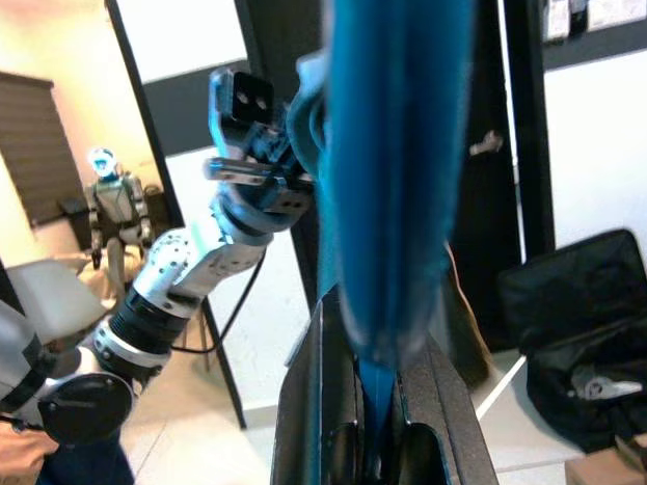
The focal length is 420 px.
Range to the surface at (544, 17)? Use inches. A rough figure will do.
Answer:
Maybe 41 inches.
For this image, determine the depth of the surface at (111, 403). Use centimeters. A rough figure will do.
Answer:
Close to 36 centimeters.
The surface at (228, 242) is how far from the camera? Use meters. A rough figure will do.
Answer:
About 0.33 meters from the camera.
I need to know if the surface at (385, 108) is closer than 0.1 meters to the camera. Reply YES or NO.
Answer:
YES.
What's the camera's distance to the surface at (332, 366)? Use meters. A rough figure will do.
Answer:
It's about 0.07 meters away.
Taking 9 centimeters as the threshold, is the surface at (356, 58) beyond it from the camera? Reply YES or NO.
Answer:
NO.
